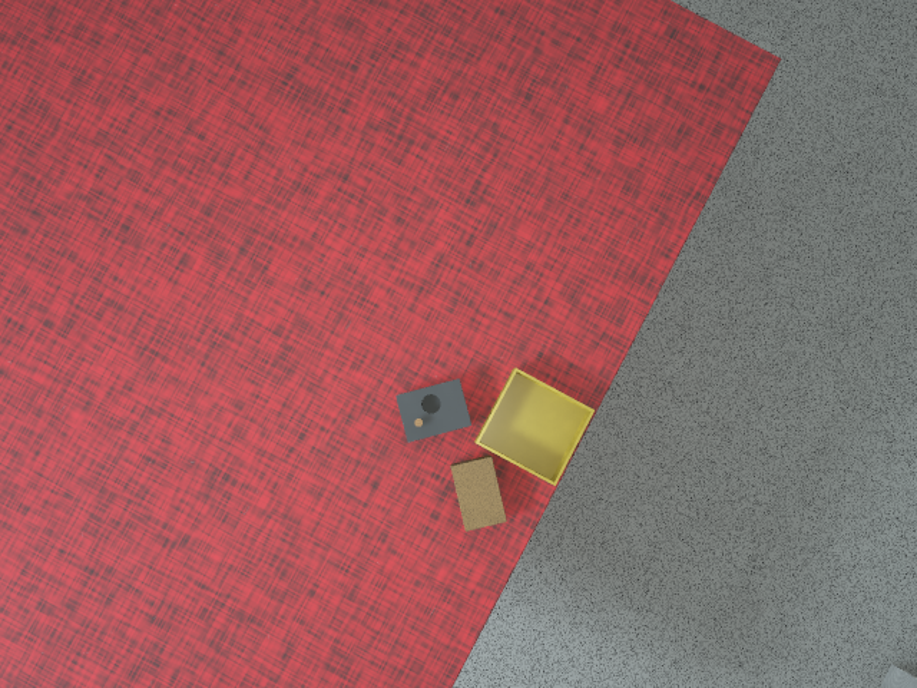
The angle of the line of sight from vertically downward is 4°.
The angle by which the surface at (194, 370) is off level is 0°.
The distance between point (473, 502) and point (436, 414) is 0.14 meters.
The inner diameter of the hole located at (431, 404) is 0.03 meters.
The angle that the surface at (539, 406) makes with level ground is 0°.
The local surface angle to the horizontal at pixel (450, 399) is 0°.
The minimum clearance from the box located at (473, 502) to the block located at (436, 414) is 0.05 meters.
